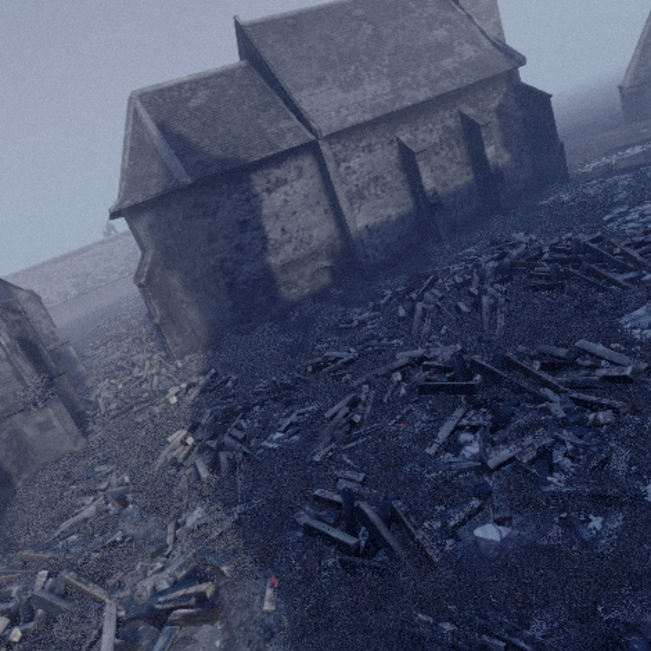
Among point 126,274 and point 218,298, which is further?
point 126,274

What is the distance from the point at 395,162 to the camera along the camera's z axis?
2163 cm

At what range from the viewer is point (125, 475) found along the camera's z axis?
38.0ft

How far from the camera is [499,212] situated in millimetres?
23872

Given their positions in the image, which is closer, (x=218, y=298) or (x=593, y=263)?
(x=593, y=263)

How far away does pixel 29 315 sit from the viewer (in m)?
21.7

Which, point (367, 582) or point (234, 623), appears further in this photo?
point (234, 623)

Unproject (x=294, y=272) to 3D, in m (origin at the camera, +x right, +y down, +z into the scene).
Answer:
(-1.49, -2.52, 20.61)

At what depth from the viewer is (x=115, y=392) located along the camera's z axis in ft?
59.6

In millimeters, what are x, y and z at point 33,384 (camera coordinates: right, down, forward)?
(-8884, 1769, 13278)

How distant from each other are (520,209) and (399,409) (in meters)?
18.5

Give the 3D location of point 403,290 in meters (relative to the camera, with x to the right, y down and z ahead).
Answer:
(3.07, -1.43, 17.64)

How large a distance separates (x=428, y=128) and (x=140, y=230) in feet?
48.7

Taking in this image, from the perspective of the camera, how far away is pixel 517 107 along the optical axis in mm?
24835

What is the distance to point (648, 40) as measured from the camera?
120ft

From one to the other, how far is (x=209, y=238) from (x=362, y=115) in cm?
904

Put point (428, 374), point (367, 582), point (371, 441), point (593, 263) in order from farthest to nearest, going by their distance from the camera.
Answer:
point (593, 263) > point (428, 374) > point (371, 441) > point (367, 582)

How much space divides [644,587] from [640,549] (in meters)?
0.44

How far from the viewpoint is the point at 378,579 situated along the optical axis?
608cm

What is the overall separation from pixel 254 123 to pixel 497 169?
41.8 ft

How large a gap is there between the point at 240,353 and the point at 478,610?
44.7 ft

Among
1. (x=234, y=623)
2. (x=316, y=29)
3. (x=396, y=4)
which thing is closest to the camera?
(x=234, y=623)

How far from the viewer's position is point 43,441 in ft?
44.6
